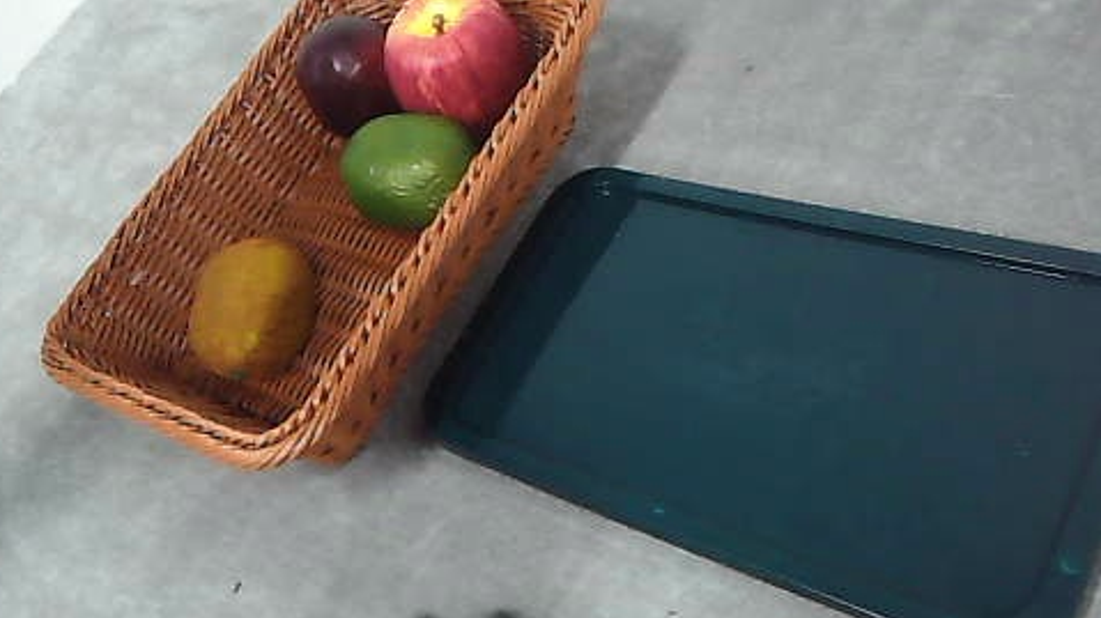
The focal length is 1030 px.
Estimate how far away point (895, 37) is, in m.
0.48
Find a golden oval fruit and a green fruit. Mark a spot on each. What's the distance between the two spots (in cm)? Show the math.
Golden oval fruit: pixel (253, 306), depth ≈ 47.8 cm
Green fruit: pixel (410, 164), depth ≈ 47.9 cm
Difference across the image ≈ 9.8 cm
Depth difference = 47.9 − 47.8 = 0.1 cm
Straight-line distance = √(difference across the image² + depth difference²) = √(9.8² + 0.1²) = 9.8 cm
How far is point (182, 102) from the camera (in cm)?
69.3
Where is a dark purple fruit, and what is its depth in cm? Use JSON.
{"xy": [345, 70], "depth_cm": 52.7}
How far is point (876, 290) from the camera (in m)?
0.41
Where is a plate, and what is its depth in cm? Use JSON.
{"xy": [812, 405], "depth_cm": 39.8}
